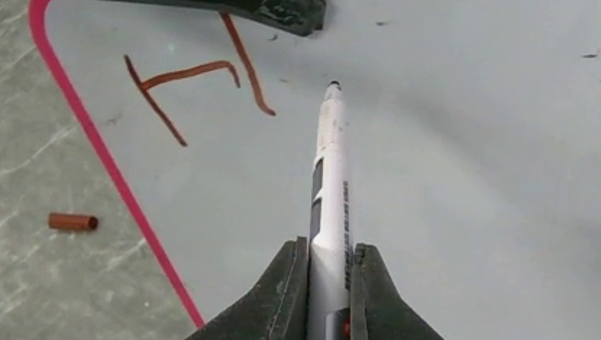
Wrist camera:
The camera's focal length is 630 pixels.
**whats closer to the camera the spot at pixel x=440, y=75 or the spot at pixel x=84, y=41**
The spot at pixel x=440, y=75.

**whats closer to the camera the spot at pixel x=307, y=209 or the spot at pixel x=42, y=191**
The spot at pixel x=307, y=209.

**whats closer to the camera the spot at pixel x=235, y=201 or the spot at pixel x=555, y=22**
The spot at pixel x=555, y=22.

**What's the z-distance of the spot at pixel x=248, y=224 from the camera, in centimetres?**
About 27.6cm.

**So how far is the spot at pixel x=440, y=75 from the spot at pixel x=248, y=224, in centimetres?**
About 11.4cm.

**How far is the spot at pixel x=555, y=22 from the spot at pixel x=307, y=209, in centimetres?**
About 12.2cm.

